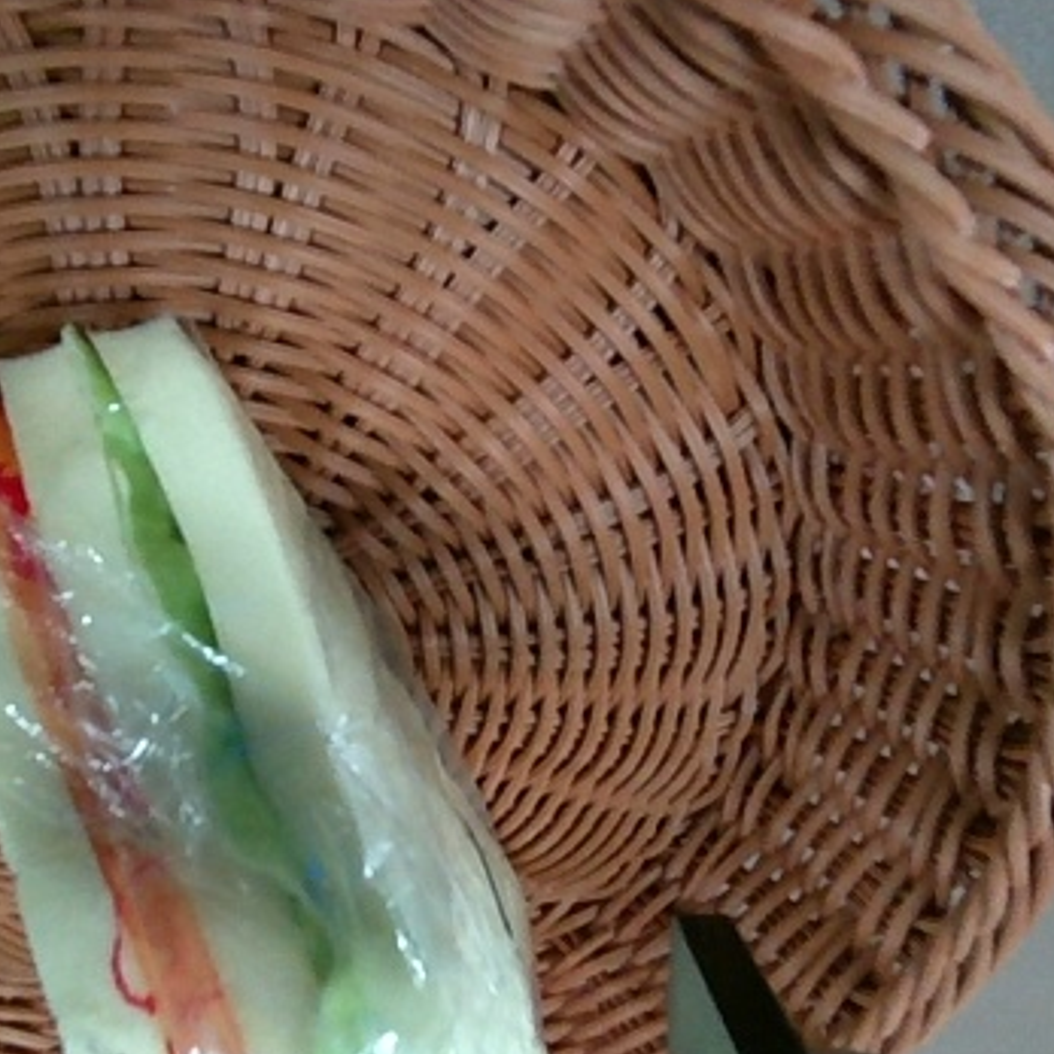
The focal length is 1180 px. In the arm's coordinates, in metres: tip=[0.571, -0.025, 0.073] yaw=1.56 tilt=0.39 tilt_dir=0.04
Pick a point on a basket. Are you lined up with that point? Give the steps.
Basket: at (605, 205)
Spot straight below the gripper: (334, 930)
Gap right in the image ≈ 0.041 m
Gap up in the image ≈ 0.083 m
Image right, in the arm's axes = (cos(yaw), sin(yaw)) = (cos(1.56), sin(1.56)) = (0.011, 1.000)
Image up, in the arm's axes = (-sin(yaw), cos(yaw)) = (-1.000, 0.011)
Move = gap right * image right + gap up * image up = 0.041 * (0.011, 1.000) + 0.083 * (-1.000, 0.011) = (-0.083, 0.042) m
Goal = tip + move = (0.571, -0.025) + (-0.083, 0.042) = (0.488, 0.017) m
Distance to move = sqrt((-0.083)^2 + 0.042^2) = 0.093 m
Lined up (within 0.02 m)? 0.093 >= 0.02, so no
